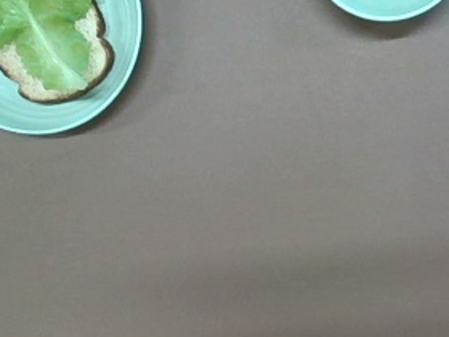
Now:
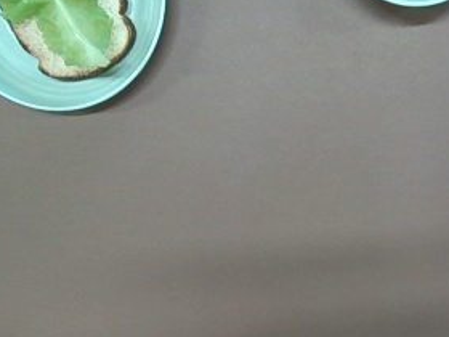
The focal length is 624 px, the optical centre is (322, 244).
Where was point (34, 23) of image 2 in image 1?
[13, 48]
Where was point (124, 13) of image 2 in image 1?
[101, 36]
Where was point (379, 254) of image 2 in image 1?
[362, 267]
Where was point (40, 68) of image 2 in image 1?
[20, 92]
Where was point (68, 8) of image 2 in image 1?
[45, 33]
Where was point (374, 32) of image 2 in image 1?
[350, 47]
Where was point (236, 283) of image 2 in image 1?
[221, 299]
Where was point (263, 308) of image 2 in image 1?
[249, 324]
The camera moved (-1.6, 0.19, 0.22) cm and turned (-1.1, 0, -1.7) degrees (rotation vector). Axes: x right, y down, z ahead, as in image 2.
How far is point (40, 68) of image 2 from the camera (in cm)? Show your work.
Match in image 1: (20, 92)
Lens distortion: small
Without the rotation = (20, 92) rotated by (1.1, 0, 1.7) degrees = (23, 70)
Parallax in x = 23 - 40 = -17 px
Pixels from centre = 23 - 322 = -299 px
Depth = (focal length * move right - pixels from centre * move ahead) / parallax = (624 * (-1.6) - (-299) * 0.22) / (-17) = (-998.4 - (-65.78)) / (-17) = -932.62 / (-17) = 54.9 cm
